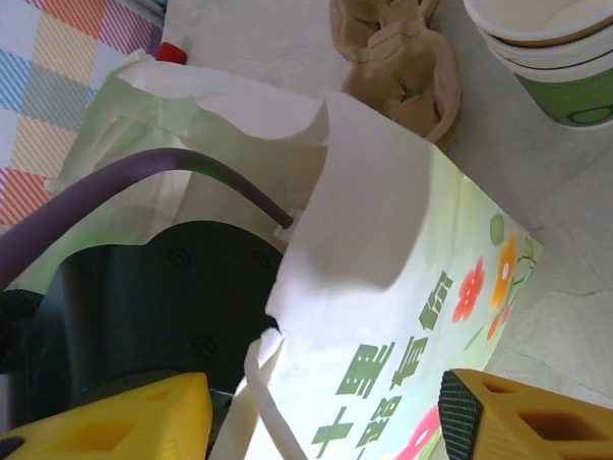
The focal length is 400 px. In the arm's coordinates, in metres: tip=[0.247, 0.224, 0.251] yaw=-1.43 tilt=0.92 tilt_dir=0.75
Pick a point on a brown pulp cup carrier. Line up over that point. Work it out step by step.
Brown pulp cup carrier: pixel (405, 76)
Going straight down, the gripper lands at: (531, 357)
Offset right in the picture ~ -0.061 m
Offset up in the picture ~ 0.231 m
Picture right, in the arm's axes = (cos(yaw), sin(yaw)) = (cos(-1.43), sin(-1.43)) = (0.140, -0.990)
Picture up, in the arm's axes = (-sin(yaw), cos(yaw)) = (0.990, 0.140)
Move = offset right * picture right + offset up * picture up = -0.061 * (0.140, -0.990) + 0.231 * (0.990, 0.140) = (0.220, 0.093) m
Target = tip + move = (0.247, 0.224) + (0.220, 0.093) = (0.467, 0.317) m
Length of the move = sqrt(0.220**2 + 0.093**2) = 0.239 m
Lined up before the move (within 0.02 m)? 0.239 >= 0.02, so no
